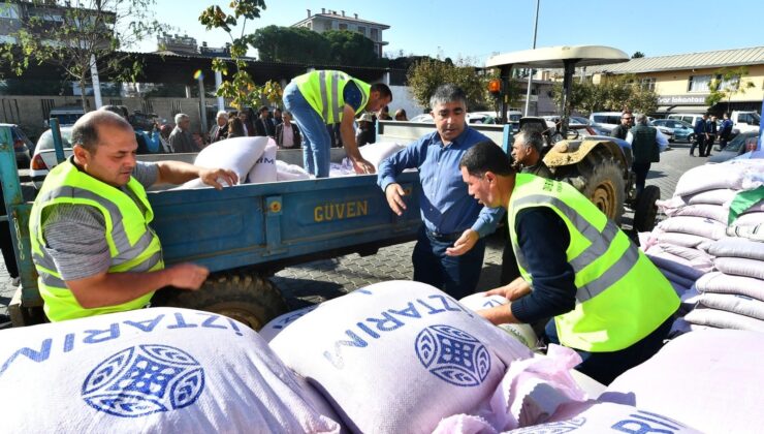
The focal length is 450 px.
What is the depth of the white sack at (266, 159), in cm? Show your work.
Edge pixels: (265, 137), (264, 183)
Physical size ≈ 29.8 cm
Size in the image = √((265 − 264)² + (183 − 137)²) = 46 px
Depth = focal length × physical size / size in the image = 450 × 29.8 / 46 = 291.5 cm
